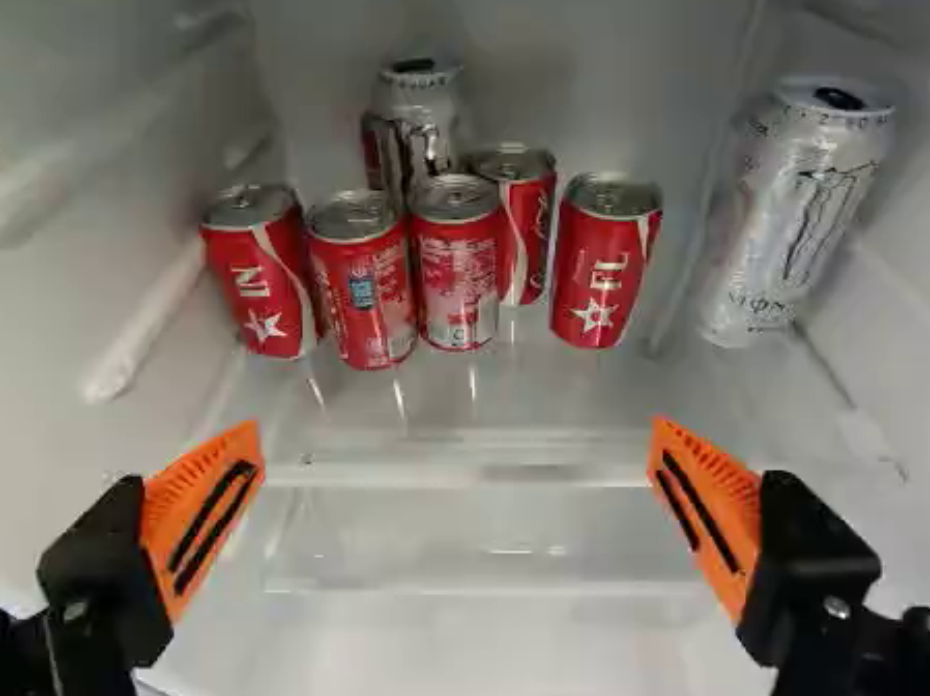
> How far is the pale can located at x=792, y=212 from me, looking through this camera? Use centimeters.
About 25.5 centimeters.
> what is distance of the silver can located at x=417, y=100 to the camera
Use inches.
Roughly 11.3 inches.
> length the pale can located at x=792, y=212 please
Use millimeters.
Somewhere around 151 millimeters.
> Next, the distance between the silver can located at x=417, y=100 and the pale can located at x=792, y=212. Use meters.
It's about 0.212 meters.
